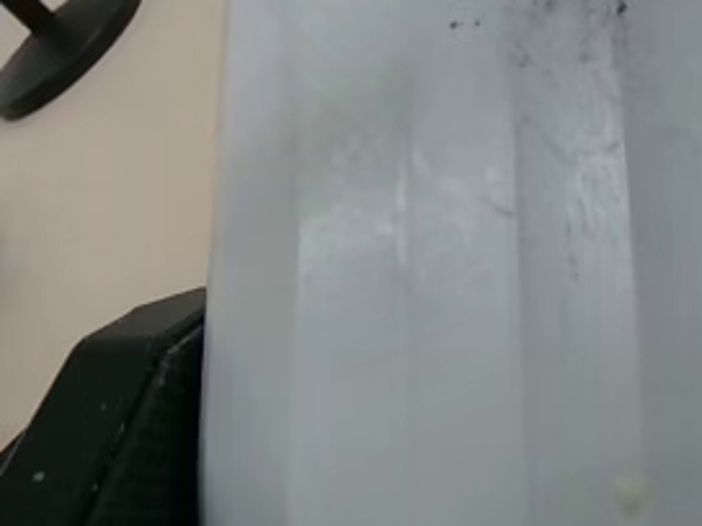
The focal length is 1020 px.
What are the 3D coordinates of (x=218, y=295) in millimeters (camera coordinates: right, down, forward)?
(-10, 2, 80)

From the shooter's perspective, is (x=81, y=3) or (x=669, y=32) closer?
(x=669, y=32)

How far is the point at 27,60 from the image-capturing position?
58.1 cm

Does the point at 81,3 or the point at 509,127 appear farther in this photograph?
the point at 81,3

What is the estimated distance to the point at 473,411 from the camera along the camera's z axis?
67 mm

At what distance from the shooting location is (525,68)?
0.241 ft

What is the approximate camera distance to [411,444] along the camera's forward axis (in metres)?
0.068

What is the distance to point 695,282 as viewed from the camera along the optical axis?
65mm

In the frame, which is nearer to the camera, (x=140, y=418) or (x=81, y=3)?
(x=140, y=418)

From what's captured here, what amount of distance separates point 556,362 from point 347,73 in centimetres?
2.8

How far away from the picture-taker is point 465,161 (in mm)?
73

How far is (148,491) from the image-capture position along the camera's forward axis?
0.239 ft

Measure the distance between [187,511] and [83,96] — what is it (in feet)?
1.525

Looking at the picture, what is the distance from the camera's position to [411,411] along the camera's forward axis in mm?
69

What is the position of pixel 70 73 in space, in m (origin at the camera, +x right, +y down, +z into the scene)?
(-0.139, -0.096, 0.534)

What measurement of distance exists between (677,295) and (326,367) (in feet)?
0.081

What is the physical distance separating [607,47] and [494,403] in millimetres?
27

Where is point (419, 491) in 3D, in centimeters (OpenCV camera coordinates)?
(0.5, 1.5, 6.7)

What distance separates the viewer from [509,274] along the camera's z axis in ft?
0.226

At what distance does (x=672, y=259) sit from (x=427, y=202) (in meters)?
0.018

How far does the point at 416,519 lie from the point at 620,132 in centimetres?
3.0
